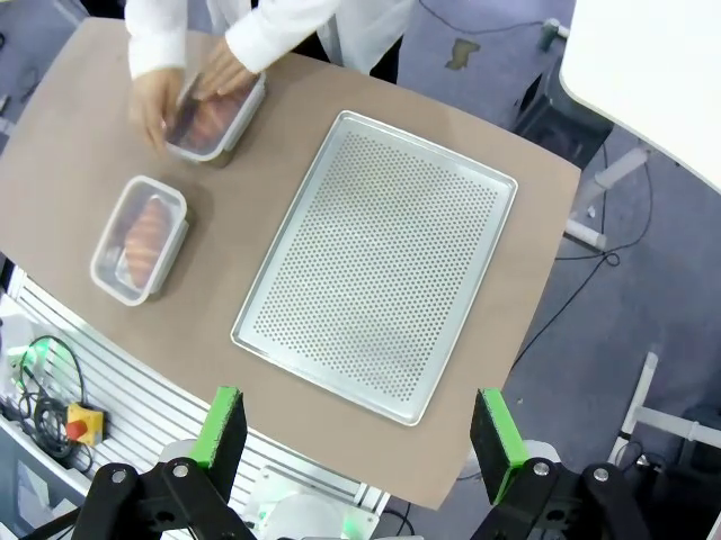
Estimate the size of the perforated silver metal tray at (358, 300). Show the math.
True span: about 40.8 cm
Edge pixels: (321, 386), (432, 143)
Span in pixels = sqrt((432 - 321)^2 + (386 - 143)^2) = 267 px
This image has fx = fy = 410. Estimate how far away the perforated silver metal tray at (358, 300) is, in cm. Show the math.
Depth = focal length * true span / span in pixels = 410 * 40.8 / 267 = 62.7 cm
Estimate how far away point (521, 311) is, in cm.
58.5
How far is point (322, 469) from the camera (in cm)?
69.9
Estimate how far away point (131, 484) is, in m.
0.08
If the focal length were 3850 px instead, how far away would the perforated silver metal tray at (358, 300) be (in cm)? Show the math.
Depth = focal length * true span / span in pixels = 3850 * 40.8 / 267 = 588.3 cm
